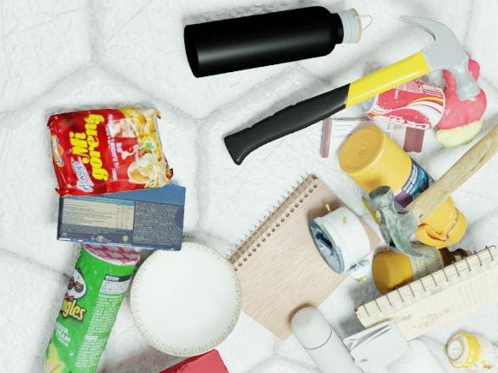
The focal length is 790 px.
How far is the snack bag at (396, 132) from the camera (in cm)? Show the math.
Edge pixels: (321, 138), (424, 138)
Actual size: about 14.3 cm
Size in the image = 424 - 321 = 103 px
Depth = focal length * actual size / size in the image = 790 * 14.3 / 103 = 109.7 cm
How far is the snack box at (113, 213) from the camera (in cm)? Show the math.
Edge pixels: (58, 210), (184, 217)
Actual size: about 15.4 cm
Size in the image = sqrt((184 - 58)^2 + (217 - 210)^2) = 126 px
Depth = focal length * actual size / size in the image = 790 * 15.4 / 126 = 96.6 cm
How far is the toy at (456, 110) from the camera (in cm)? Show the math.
Edge pixels: (468, 59), (457, 146)
Actual size: about 12.3 cm
Size in the image = sqrt((468 - 457)^2 + (146 - 59)^2) = 88 px
Depth = focal length * actual size / size in the image = 790 * 12.3 / 88 = 110.4 cm
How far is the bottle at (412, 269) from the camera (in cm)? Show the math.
Edge pixels: (378, 290), (470, 251)
Actual size: about 15.3 cm
Size in the image = sqrt((470 - 378)^2 + (290 - 251)^2) = 100 px
Depth = focal length * actual size / size in the image = 790 * 15.3 / 100 = 120.9 cm
